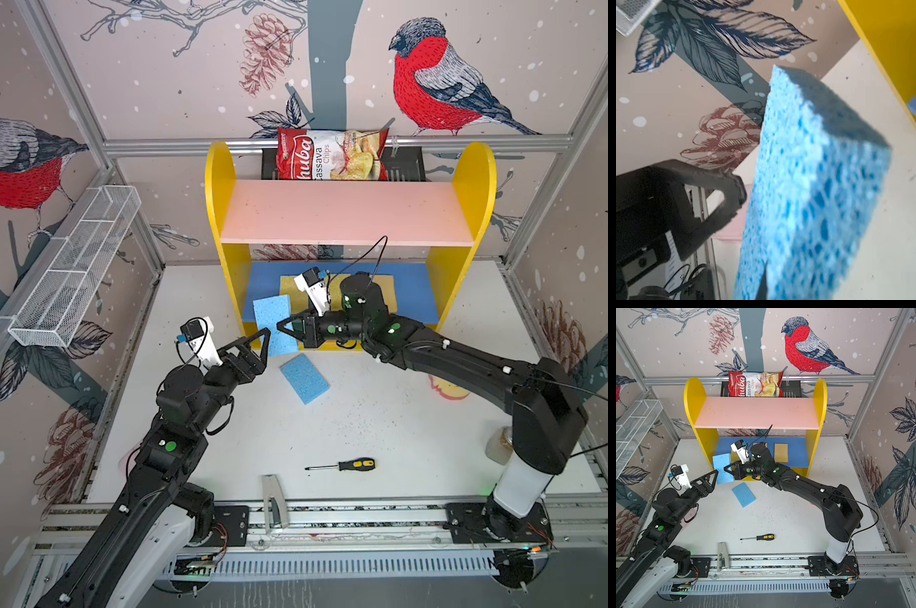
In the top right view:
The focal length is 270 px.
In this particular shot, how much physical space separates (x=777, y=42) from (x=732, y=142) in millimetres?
246

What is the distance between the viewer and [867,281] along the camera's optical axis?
0.33m

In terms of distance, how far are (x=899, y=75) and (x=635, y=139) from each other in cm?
53.9

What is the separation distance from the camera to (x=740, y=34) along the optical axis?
52.3 centimetres

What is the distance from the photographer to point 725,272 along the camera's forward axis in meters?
0.50

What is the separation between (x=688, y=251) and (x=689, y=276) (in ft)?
1.20

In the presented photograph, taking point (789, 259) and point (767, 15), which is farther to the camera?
point (767, 15)

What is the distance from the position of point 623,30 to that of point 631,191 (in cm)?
27.6

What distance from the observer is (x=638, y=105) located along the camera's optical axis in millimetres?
548

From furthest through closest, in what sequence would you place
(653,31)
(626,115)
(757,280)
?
(626,115), (653,31), (757,280)

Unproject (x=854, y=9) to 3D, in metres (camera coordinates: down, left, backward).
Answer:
(-0.088, -0.059, -0.165)

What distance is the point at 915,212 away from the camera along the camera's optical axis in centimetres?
32.1

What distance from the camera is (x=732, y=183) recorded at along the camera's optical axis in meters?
0.17

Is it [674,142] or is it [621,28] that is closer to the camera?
[621,28]

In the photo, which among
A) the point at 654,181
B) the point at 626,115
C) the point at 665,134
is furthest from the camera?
the point at 665,134

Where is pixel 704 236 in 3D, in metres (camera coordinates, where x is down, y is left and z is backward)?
(0.052, 0.039, -0.190)

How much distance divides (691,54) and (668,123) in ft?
0.49

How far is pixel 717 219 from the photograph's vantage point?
0.18 metres

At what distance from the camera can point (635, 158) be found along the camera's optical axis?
2.007ft

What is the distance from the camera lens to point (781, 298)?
66 millimetres

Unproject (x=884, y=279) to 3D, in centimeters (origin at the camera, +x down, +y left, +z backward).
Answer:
(13.5, -13.6, -31.6)

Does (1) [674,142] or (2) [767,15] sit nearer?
(2) [767,15]

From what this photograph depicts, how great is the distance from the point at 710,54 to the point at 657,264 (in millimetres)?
414
